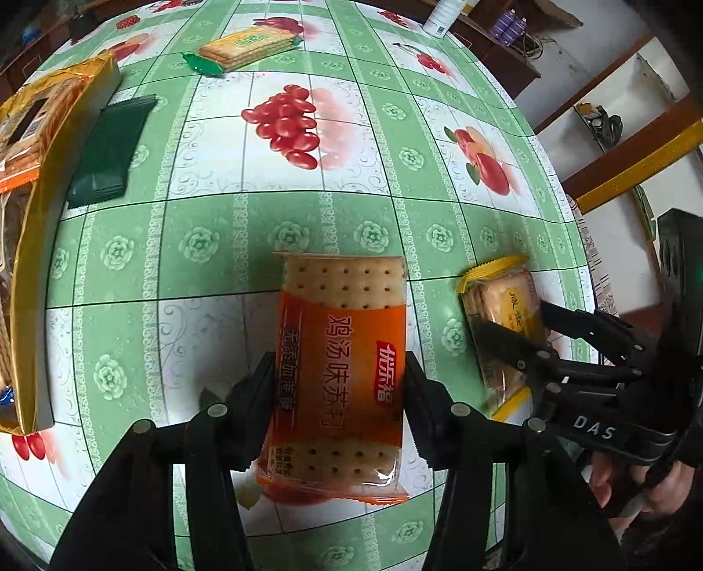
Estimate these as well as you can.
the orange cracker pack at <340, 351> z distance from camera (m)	0.102
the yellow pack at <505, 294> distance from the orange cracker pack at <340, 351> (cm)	11.3
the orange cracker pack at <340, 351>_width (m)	0.048
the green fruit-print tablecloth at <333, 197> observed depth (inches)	6.0
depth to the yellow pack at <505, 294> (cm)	14.6
